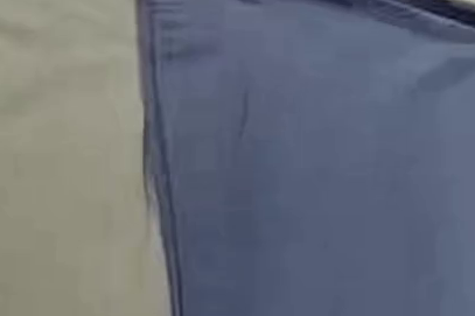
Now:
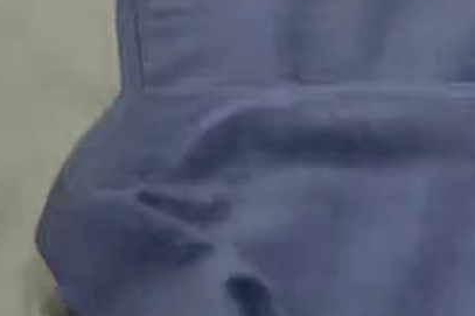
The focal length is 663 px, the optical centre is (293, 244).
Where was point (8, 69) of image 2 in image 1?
[17, 142]
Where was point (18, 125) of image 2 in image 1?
[23, 202]
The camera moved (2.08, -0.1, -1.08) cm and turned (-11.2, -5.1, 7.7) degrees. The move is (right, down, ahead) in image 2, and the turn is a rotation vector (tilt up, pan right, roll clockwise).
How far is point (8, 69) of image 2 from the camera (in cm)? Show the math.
Same point in image 1: (17, 142)
Lens distortion: too large to triangulate
Estimated depth ≈ 21.3 cm
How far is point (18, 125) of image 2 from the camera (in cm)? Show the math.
Same point in image 1: (23, 202)
Lens distortion: too large to triangulate
Estimated depth ≈ 19.2 cm
